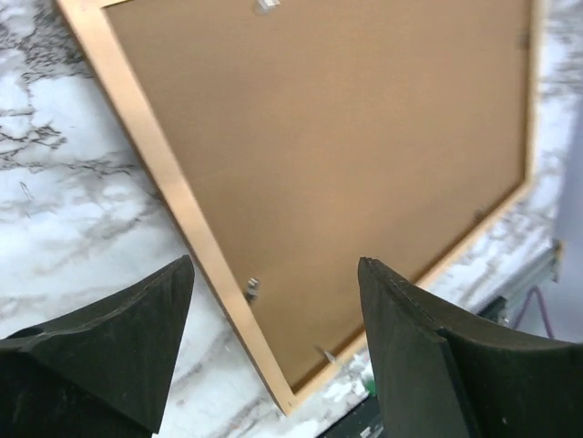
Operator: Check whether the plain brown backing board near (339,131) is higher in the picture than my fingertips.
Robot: yes
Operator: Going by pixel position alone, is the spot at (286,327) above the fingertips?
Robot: no
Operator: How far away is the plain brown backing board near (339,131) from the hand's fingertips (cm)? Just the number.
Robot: 15.1
